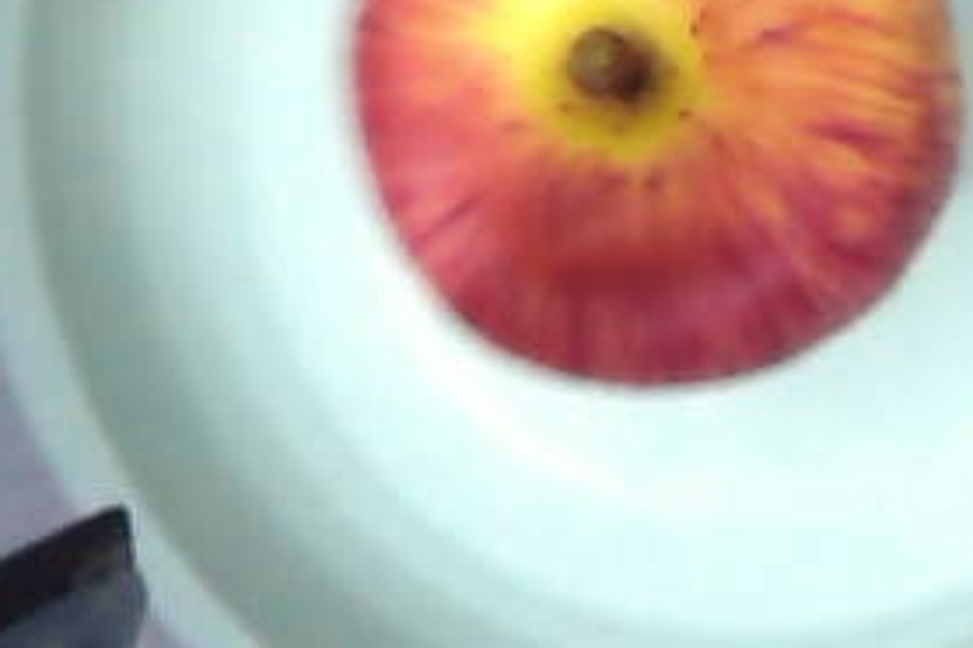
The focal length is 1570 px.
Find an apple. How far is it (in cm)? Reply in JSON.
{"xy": [659, 64], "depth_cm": 16.9}
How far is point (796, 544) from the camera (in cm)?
24.1
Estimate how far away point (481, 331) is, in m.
0.181
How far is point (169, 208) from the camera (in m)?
0.236
